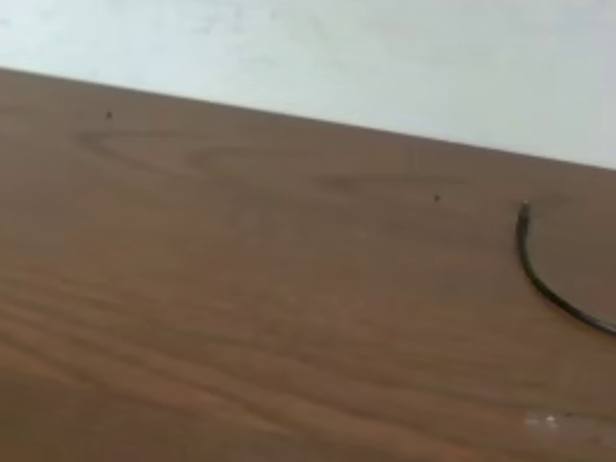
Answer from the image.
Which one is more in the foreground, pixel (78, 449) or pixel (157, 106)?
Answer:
pixel (78, 449)
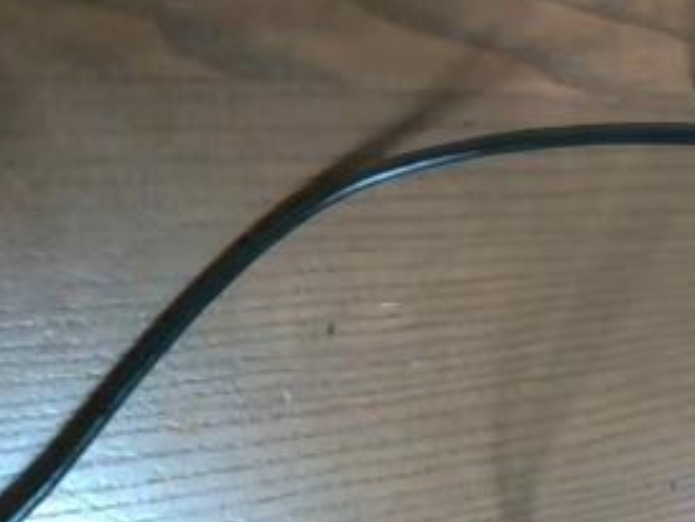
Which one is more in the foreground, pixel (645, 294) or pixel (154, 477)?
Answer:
pixel (154, 477)
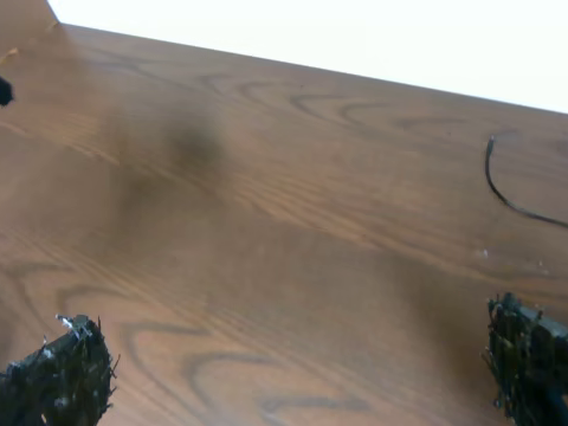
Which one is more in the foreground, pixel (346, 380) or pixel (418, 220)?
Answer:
pixel (346, 380)
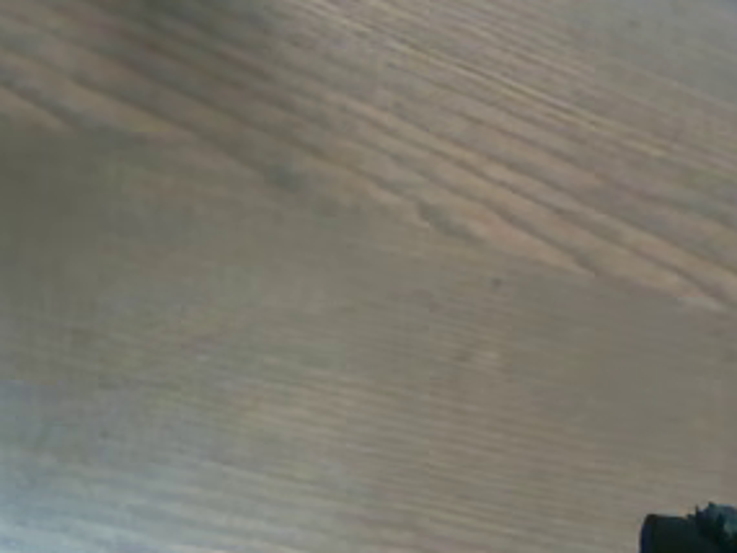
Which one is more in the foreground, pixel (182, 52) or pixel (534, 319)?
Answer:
pixel (182, 52)
